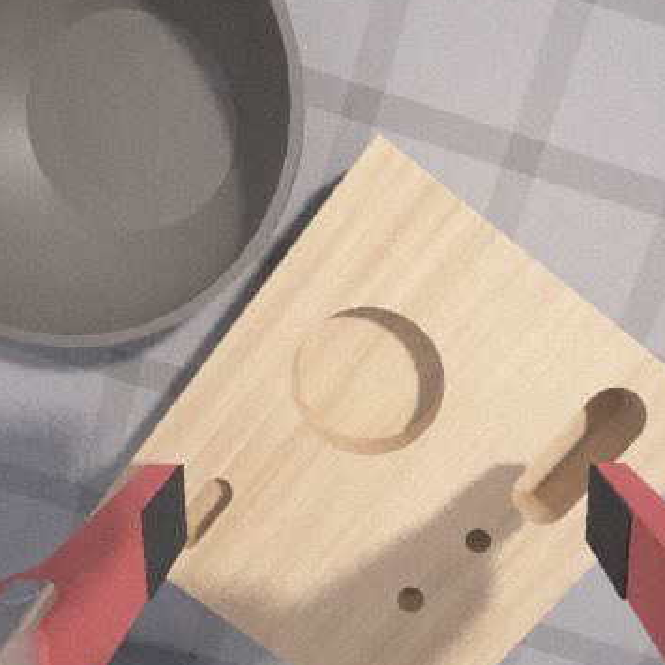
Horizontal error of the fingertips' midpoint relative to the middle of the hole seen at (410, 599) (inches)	1.8 inches
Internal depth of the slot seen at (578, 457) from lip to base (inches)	0.7 inches
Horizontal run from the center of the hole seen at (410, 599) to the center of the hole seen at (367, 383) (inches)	2.6 inches
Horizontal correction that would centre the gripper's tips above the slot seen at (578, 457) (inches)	2.0 inches
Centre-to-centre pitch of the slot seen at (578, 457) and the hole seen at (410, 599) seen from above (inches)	2.5 inches
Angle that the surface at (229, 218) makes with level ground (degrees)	46 deg
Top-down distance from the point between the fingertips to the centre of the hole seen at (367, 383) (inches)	0.8 inches
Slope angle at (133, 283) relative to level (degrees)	55 deg
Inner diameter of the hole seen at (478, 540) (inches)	0.3 inches
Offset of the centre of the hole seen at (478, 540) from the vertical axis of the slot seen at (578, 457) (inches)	1.4 inches
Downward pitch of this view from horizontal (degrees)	75 deg
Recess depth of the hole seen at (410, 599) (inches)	0.3 inches
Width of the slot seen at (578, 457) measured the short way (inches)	0.7 inches
